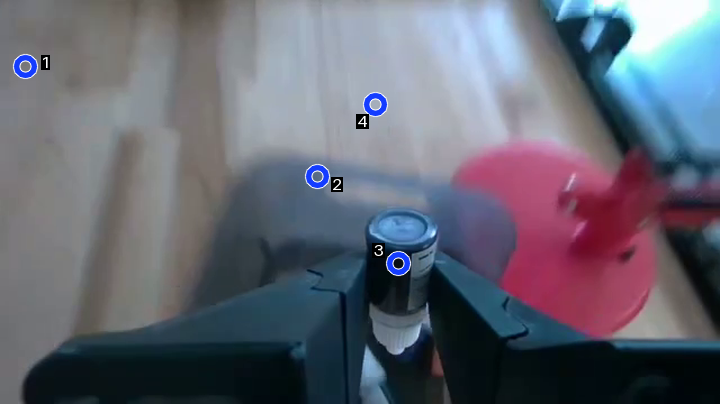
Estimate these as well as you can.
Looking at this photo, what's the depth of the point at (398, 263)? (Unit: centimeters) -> 8.9
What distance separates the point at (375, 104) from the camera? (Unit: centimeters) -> 31.3
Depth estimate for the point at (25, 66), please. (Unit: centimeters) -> 28.7
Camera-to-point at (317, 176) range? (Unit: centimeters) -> 27.2
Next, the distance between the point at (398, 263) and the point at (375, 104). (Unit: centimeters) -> 24.6
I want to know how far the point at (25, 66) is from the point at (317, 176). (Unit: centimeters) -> 24.9
